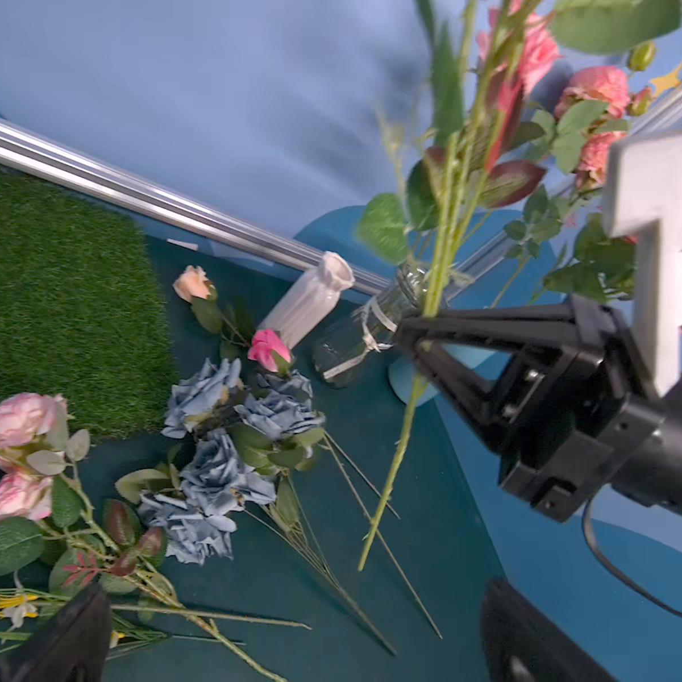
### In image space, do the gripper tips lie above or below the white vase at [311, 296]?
The gripper tips appear below the white vase at [311, 296] in the photo.

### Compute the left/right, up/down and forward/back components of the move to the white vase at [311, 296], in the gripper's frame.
You'd move 2.1 centimeters to the right, 5.4 centimeters down and 40.0 centimeters forward.

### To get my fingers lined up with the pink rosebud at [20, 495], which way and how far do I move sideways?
Should be 20.3 centimeters to the left.

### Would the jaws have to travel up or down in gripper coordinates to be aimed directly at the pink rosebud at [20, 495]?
Move the gripper down.

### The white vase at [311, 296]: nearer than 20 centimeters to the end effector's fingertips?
no

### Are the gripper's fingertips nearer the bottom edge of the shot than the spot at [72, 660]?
No.

